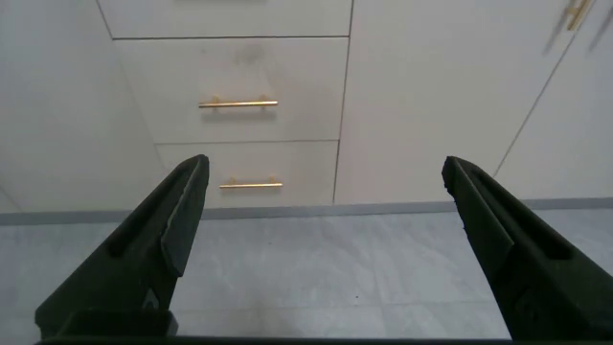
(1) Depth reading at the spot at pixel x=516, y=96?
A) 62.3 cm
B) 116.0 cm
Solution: A) 62.3 cm
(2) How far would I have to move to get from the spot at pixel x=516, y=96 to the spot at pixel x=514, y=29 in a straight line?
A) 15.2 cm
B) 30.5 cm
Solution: A) 15.2 cm
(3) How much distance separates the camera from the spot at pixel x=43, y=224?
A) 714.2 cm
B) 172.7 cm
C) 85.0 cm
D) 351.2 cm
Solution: C) 85.0 cm
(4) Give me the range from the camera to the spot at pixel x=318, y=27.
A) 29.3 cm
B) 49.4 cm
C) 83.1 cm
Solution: B) 49.4 cm
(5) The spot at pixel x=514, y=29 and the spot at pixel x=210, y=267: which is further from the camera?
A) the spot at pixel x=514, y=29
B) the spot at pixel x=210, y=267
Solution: B) the spot at pixel x=210, y=267
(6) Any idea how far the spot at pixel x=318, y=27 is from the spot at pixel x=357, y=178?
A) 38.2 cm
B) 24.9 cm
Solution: A) 38.2 cm
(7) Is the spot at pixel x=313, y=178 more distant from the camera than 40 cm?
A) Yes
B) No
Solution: A) Yes
